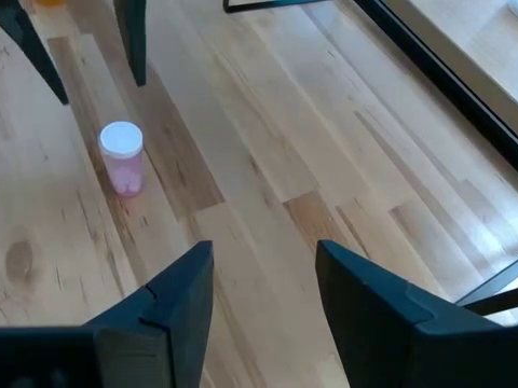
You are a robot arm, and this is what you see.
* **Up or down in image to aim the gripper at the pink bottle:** Up.
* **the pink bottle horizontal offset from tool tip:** Left by 87 millimeters.
